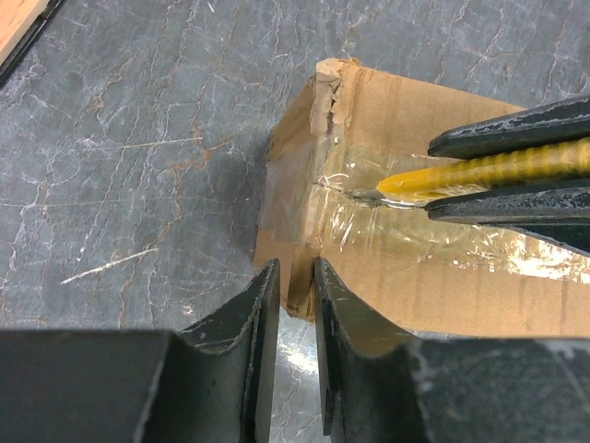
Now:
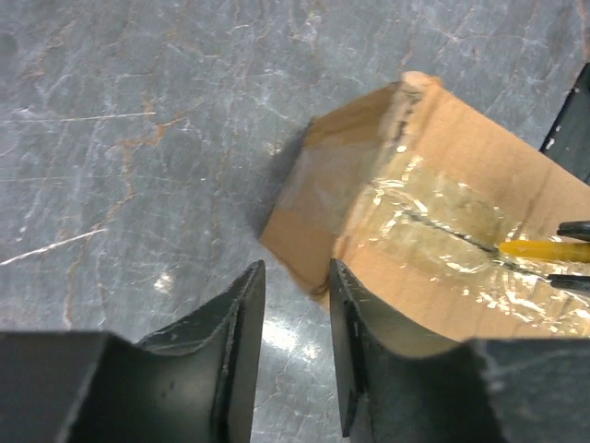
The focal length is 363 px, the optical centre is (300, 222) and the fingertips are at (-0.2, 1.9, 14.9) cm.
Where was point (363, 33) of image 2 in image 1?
[396, 56]
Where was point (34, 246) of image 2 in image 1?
[92, 266]
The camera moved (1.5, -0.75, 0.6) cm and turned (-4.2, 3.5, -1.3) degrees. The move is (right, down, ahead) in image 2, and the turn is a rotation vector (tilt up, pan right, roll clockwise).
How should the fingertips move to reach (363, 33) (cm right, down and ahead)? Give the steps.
Match in image 1: (396, 56)
Lens distortion: small
Corrected for the turn = (396, 56) rotated by (4.2, -3.5, 1.3) degrees = (380, 27)
Shift in x = 380 − 363 = 17 px
Pixels from centre = 380 − 300 = 80 px
Depth = (focal length × move right − pixels from centre × move ahead) / shift = (363 × 1.5 − 80 × 0.6) / 17 = (544.5 − 48) / 17 = 496.5 / 17 = 29.2 cm
Right of the camera ≈ 5.2 cm
Down from the camera ≈ -15.4 cm
From the fingertips = (right, down, depth) − fingertips = (5.2, -15.4, 29.2) − (-0.2, 1.9, 14.9) = (5.4, -17.3, 14.3) cm
If I closed now, would that point be between the fingertips? no
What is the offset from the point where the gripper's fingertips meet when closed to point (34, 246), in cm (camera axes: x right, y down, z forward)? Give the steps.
Match in image 1: (92, 266)
Lens distortion: small
Corrected for the turn = (92, 266) rotated by (4.2, -3.5, 1.3) degrees = (62, 235)
Shift in x = 62 − 34 = 28 px
Pixels from centre = 62 − 300 = -238 px
Depth = (focal length × move right − pixels from centre × move ahead) / shift = (363 × 1.5 − (-238) × 0.6) / 28 = (544.5 − (-142.8)) / 28 = 687.3 / 28 = 24.5 cm
Right of the camera ≈ -18.2 cm
Down from the camera ≈ 1.6 cm
From the fingertips = (right, down, depth) − fingertips = (-18.2, 1.6, 24.5) − (-0.2, 1.9, 14.9) = (-18.0, -0.3, 9.6) cm
If I closed now, would that point be between the fingertips? no
